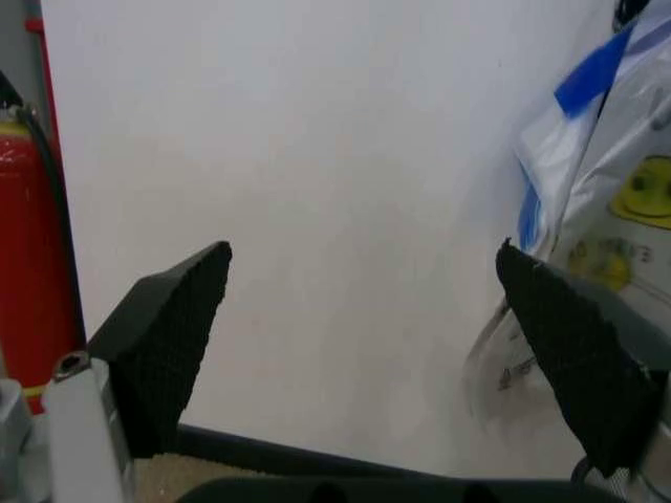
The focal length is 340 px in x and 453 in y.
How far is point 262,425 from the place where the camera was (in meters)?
0.61

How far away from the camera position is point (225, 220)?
0.53 metres

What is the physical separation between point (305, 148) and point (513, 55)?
0.943 feet

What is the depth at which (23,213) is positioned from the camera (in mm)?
552

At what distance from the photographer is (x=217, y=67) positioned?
0.48m

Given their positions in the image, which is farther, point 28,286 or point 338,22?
point 28,286

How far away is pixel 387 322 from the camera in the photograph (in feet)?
1.76

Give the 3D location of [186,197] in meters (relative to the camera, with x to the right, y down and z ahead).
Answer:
(-0.230, -0.067, 0.534)

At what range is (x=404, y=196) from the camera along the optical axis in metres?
0.49

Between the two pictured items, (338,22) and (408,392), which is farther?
(408,392)

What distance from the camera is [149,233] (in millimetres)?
556

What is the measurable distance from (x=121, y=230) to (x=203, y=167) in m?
0.17

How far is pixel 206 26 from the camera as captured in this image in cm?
47.4

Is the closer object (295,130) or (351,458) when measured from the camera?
(295,130)

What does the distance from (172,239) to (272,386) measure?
0.811 feet

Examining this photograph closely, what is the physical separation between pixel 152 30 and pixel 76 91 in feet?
0.49

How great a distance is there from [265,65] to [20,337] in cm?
56.1

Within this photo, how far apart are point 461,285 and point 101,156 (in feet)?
1.91

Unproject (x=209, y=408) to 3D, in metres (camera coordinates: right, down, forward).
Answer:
(-0.224, 0.208, 0.617)

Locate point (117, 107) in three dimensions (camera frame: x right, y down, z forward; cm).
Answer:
(-32.8, -16.9, 51.6)

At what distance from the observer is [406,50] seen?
1.475 feet
